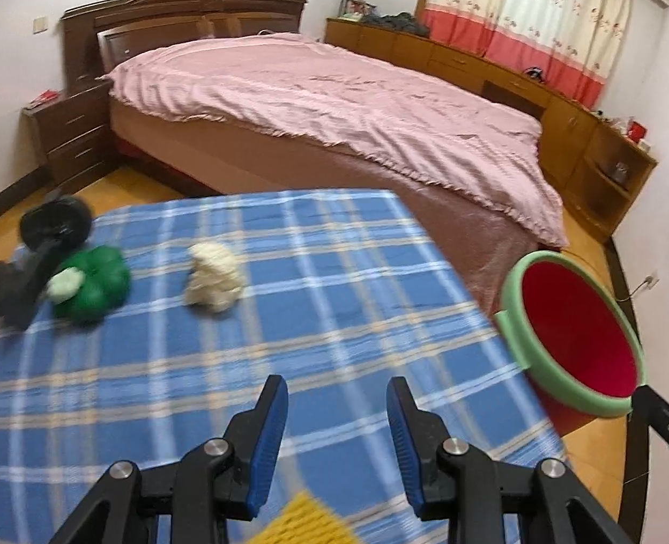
What's the range from the camera to the blue plaid table at column 292, row 354? [centimetres] Reply in plain English.

It's 26.7 cm away.

Tell me the distance from the viewpoint to the spot at column 580, row 258. [centimetres] Reply in plain English.

162.2 cm from the camera.

depth of the spot at column 527, row 232
[centimetres] Reply in plain English.

Its depth is about 71.2 cm.

Please compare the spot at column 611, row 194 and the spot at column 240, row 536 and say which is nearer to the camera. Reply in plain English.

The spot at column 240, row 536 is closer to the camera.

Tell me the distance between the camera and the spot at column 283, row 387. [centimetres] Reply in plain English.

I'd estimate 11.2 cm.

What's the depth of the spot at column 209, row 239 in this frame? [centimetres] Reply in plain English.

I'd estimate 35.2 cm.

I'd like the distance from the camera to the spot at column 563, row 421. [centimetres] Reply in plain English.

The depth is 27.2 cm.

